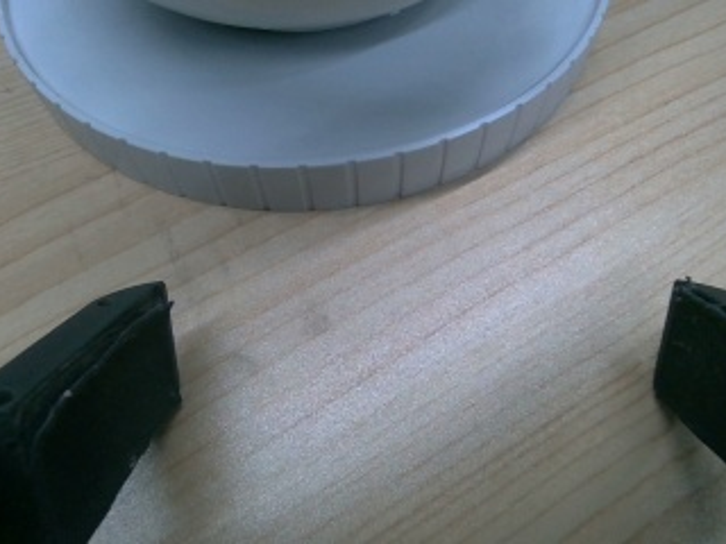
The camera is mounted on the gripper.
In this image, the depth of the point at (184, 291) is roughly 11 centimeters.
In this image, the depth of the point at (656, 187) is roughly 12 centimeters.
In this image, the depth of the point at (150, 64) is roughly 12 centimeters.
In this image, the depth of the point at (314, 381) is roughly 10 centimeters.
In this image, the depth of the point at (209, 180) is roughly 11 centimeters.
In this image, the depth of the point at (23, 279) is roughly 11 centimeters.
